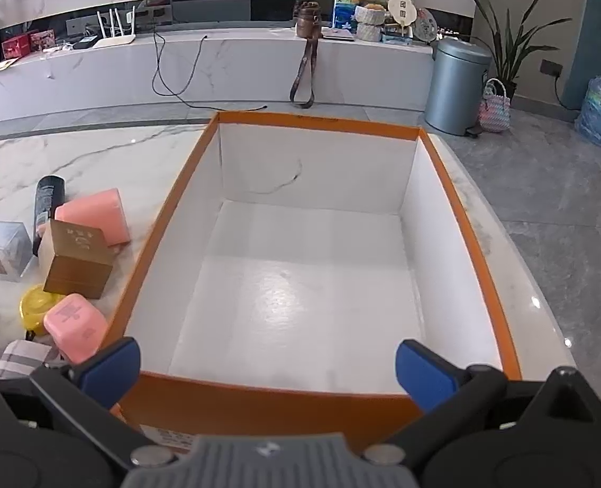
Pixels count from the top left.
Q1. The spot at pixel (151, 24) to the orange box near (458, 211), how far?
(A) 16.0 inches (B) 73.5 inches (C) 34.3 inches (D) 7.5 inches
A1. B

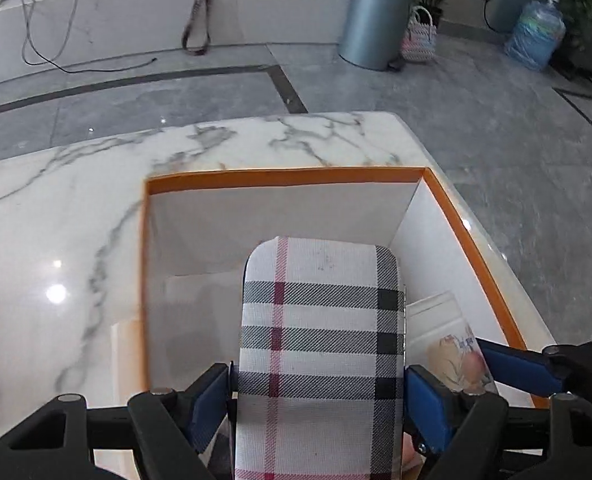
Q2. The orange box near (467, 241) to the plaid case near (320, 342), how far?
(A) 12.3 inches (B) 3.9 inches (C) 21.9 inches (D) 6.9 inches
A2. D

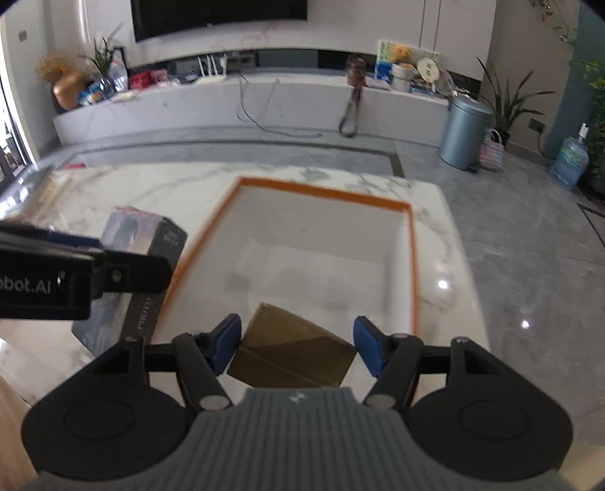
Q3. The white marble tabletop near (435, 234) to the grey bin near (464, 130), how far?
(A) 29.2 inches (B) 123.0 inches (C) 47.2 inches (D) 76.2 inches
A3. C

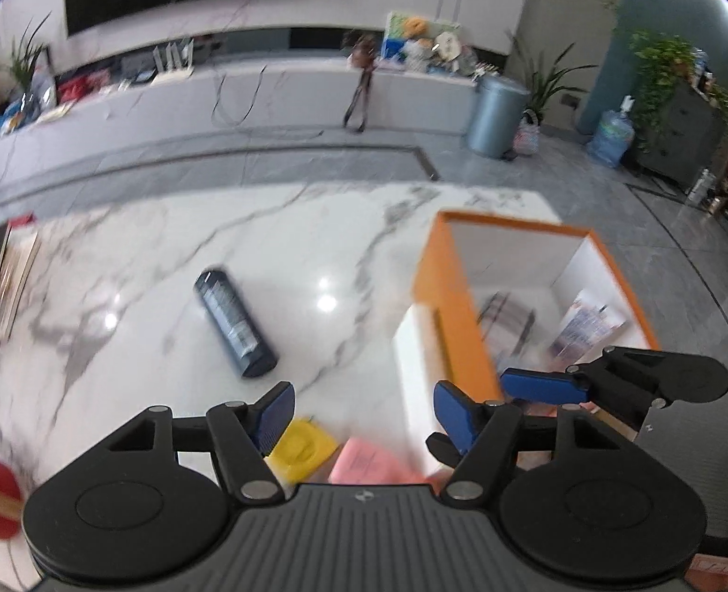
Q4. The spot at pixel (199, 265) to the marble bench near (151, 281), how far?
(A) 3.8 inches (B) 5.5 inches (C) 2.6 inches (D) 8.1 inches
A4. C

